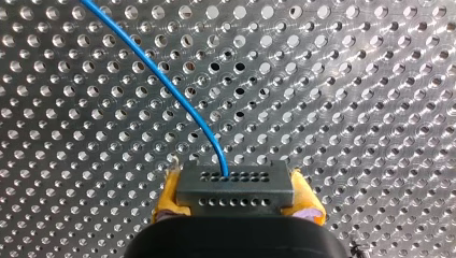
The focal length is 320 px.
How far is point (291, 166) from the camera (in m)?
0.287
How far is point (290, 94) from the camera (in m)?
0.260
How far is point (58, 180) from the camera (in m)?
0.307
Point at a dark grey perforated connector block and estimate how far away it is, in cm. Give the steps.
Location: (252, 192)
Opposite edges: (177, 188), (291, 188)
Apparent size = 291 - 177 = 114 px
True size ≈ 3.9 cm
Distance = focal length × true size / apparent size = 320 × 3.9 / 114 = 10.9 cm
